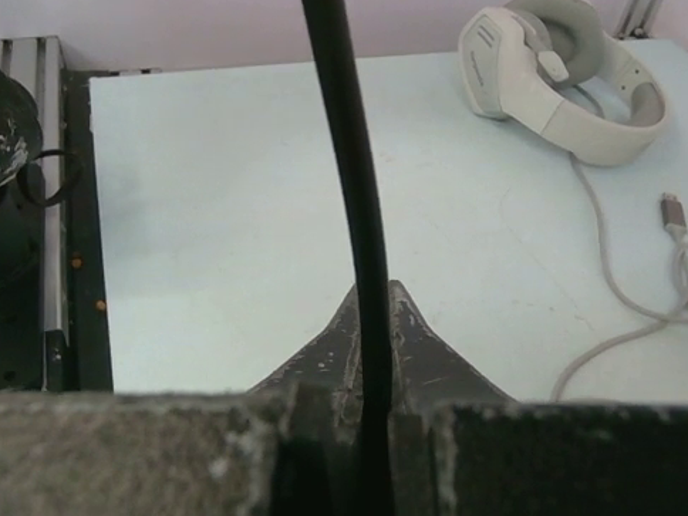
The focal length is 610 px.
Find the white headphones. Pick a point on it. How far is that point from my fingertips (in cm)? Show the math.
Where the fingertips would meet: at (375, 295), depth ≈ 14.9 cm
White headphones: at (535, 43), depth ≈ 54.0 cm
Ahead = object depth - fingertip depth = 54.0 - 14.9 = 39.1 cm
Right of the fingertips ≈ 13.9 cm
Down from the fingertips ≈ -17.5 cm
Distance = √(ahead² + right² + down²) = √(39.1² + 13.9² + (-17.5)²) = 45.0 cm
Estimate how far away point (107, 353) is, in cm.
37.1
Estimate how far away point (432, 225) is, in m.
0.484
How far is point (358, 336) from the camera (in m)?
0.103
